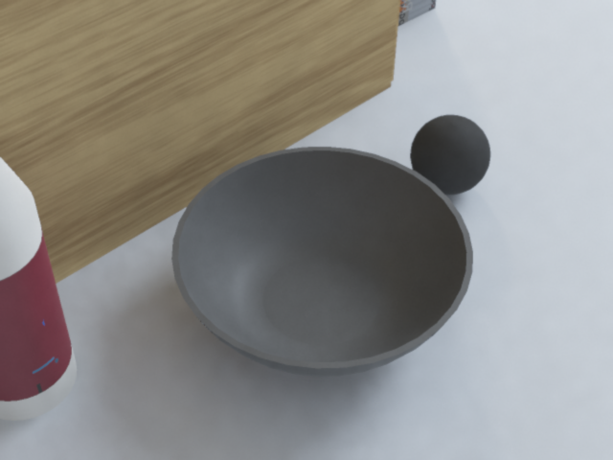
Question: Estimate the camera's range to the surface at (518,53). Answer in centimeters. Number only.
Answer: 64.2

Question: Less than 30 cm from the camera: is that where the ball seen at (451,153) is? Answer yes or no.
Answer: no

Question: how far away is the bowl seen at (322,260) from the surface at (204,89)
Answer in centimeters. Number only.
Answer: 10.3

